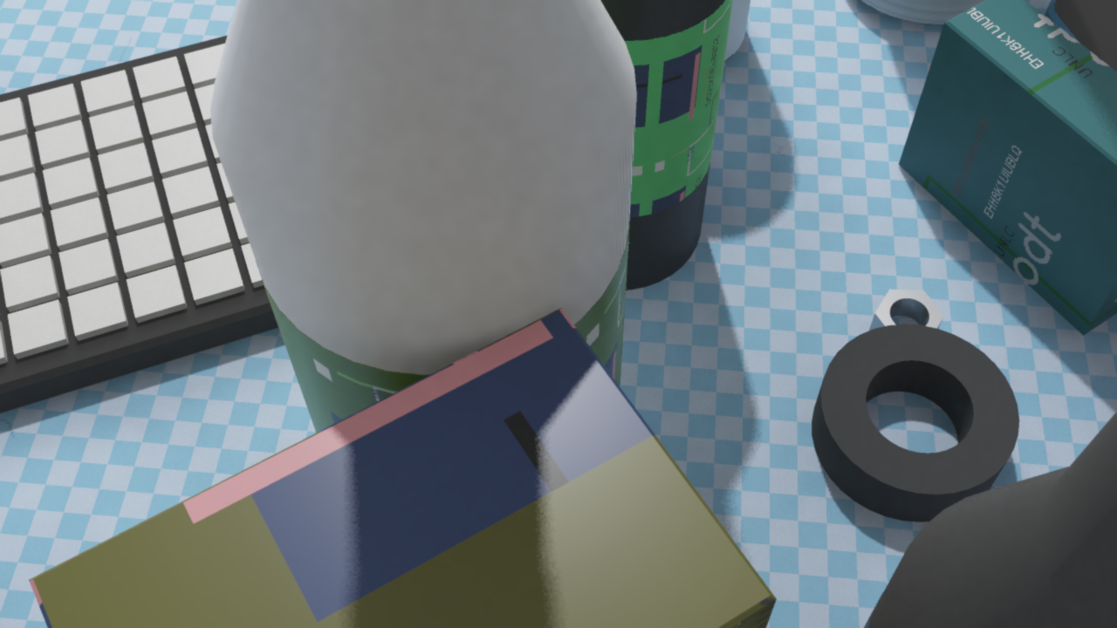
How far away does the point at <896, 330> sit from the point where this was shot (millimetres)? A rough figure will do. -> 396 mm
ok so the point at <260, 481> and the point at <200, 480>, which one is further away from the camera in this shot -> the point at <200, 480>
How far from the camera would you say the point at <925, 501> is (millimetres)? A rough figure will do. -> 369 mm
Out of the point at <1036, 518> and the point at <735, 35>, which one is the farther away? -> the point at <735, 35>
